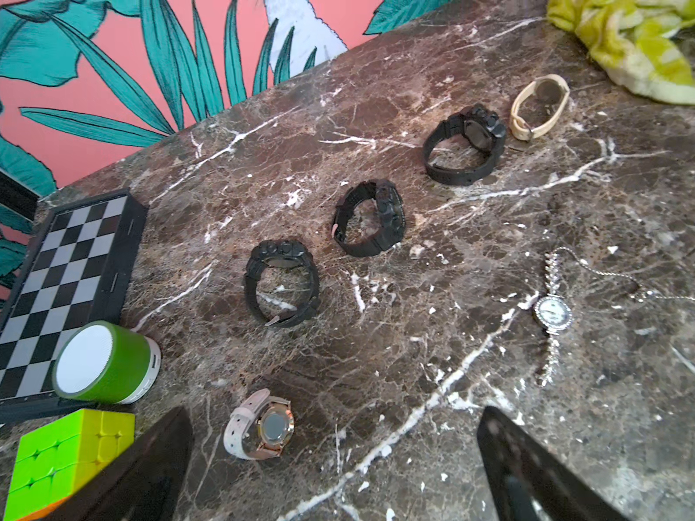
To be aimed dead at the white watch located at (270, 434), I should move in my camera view down.
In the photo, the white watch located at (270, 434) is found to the left of the gripper.
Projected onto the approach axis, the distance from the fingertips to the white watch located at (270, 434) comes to 0.091 meters.
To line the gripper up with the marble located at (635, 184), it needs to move 0.285 meters right.
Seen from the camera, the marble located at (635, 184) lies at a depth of 0.276 meters.
